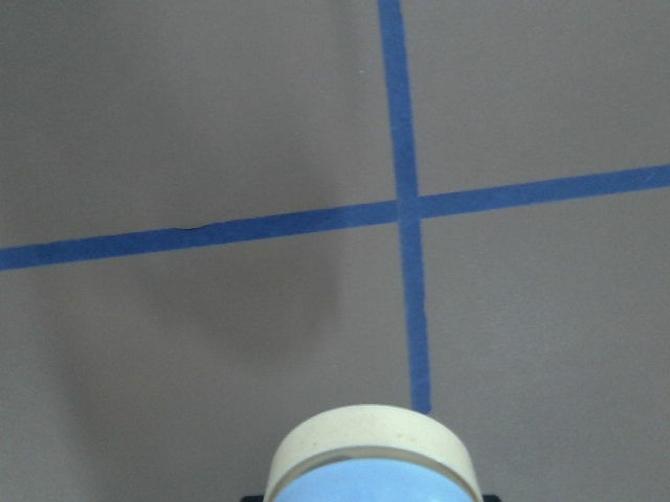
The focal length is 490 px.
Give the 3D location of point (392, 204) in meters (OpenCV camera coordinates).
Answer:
(0.025, -0.021, 0.212)

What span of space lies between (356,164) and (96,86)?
0.364 feet

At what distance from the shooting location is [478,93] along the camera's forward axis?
0.20 meters

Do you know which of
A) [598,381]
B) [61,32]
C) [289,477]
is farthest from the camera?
[598,381]

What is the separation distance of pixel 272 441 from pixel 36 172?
16.2 centimetres

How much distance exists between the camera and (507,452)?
24.2 cm

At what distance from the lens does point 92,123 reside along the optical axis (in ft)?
0.66

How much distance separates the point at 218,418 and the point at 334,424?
0.408 feet

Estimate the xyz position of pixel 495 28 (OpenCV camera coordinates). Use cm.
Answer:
(6.5, -9.1, 19.7)

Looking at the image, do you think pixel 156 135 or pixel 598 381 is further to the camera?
pixel 598 381

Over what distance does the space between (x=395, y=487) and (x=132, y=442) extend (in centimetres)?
17.4

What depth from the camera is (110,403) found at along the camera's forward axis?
23.0 centimetres

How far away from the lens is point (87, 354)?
0.734 feet

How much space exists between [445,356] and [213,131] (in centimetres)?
14.5

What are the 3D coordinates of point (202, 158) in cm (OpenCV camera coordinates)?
(-5.6, -4.0, 20.5)

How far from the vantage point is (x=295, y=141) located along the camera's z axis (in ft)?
0.67

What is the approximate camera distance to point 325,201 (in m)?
0.21

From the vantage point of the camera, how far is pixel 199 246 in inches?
8.41

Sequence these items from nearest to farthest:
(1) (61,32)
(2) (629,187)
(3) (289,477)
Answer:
1. (3) (289,477)
2. (1) (61,32)
3. (2) (629,187)

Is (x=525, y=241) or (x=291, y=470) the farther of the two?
(x=525, y=241)

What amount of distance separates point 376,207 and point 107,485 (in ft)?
0.62

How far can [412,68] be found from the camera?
19.9 centimetres
